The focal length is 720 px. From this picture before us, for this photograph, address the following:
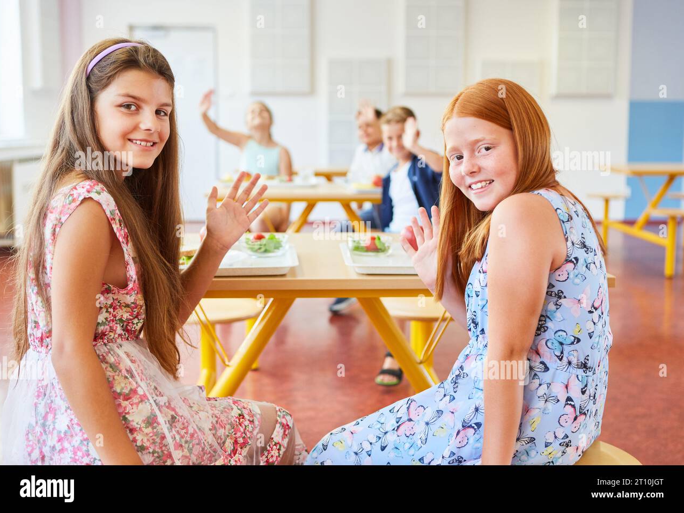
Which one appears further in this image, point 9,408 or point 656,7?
point 656,7

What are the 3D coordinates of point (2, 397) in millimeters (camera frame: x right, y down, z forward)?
(-1412, 586, 2998)

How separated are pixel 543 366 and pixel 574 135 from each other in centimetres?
788

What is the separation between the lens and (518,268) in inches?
46.8

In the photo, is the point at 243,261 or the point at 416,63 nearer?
the point at 243,261

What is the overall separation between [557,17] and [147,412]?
804 cm

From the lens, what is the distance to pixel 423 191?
11.9ft

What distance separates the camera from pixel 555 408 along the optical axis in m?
1.27

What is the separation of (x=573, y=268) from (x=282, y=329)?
309cm

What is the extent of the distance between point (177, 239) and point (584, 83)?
772 cm

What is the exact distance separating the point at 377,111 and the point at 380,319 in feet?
12.9

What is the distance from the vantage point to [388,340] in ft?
7.21

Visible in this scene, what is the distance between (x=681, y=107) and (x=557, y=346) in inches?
326

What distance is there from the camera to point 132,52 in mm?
1435

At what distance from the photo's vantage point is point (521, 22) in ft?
27.7

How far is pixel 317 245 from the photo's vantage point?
2387 mm

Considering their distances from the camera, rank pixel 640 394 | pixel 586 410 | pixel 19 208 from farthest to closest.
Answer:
pixel 19 208 > pixel 640 394 > pixel 586 410

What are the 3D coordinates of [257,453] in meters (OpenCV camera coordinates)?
(-0.18, 0.42, 1.54)

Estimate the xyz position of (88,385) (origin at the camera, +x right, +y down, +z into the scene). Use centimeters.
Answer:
(-45, 23, 127)

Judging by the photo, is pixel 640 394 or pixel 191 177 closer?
pixel 640 394

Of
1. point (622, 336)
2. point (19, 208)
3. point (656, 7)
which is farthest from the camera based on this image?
point (656, 7)

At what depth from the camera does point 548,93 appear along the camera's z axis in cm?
858

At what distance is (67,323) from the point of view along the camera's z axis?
49.5 inches
